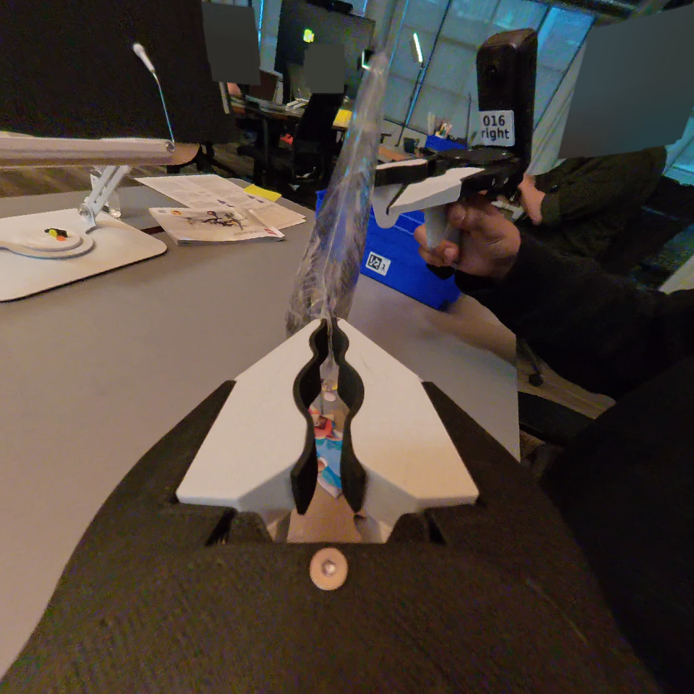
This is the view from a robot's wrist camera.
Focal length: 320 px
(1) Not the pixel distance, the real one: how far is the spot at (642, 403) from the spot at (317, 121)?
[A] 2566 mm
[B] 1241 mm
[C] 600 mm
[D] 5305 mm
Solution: [A]
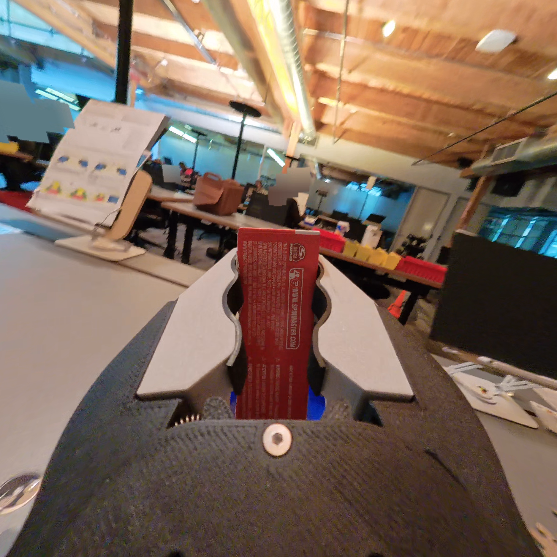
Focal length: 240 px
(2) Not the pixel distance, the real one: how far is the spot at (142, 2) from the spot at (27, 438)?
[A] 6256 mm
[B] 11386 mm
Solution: [A]
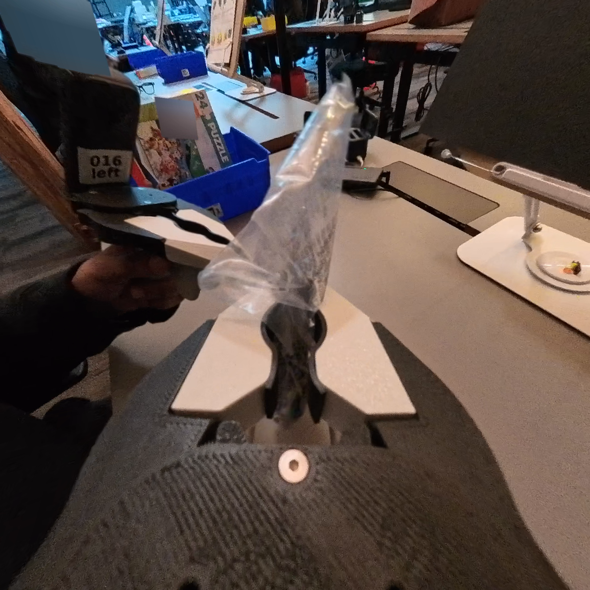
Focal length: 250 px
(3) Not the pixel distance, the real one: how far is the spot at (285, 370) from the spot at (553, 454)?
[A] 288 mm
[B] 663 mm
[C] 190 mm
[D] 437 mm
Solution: [A]
